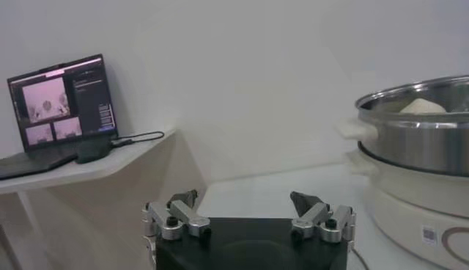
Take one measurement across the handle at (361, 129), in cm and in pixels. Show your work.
True span ≈ 6.6 cm
Edge pixels: (335, 126), (378, 132)
Span in pixels = √((378 - 335)² + (132 - 126)²) = 43 px
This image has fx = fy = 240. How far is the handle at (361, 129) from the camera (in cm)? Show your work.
Depth = focal length × true span / span in pixels = 240 × 6.6 / 43 = 36.8 cm
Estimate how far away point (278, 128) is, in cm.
71.7
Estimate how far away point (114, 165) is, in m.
0.45
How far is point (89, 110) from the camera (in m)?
0.74
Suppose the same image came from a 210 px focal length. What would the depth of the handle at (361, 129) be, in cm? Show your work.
Depth = focal length × true span / span in pixels = 210 × 6.6 / 43 = 32.2 cm
